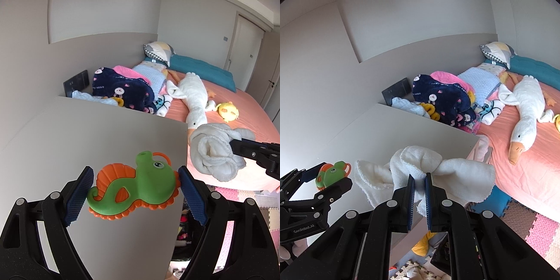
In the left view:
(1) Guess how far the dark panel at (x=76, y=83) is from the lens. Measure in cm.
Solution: around 50.7 centimeters
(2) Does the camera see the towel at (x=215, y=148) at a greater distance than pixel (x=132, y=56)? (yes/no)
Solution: no
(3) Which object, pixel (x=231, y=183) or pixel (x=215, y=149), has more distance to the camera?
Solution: pixel (x=231, y=183)
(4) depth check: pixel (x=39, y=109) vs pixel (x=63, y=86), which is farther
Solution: pixel (x=63, y=86)
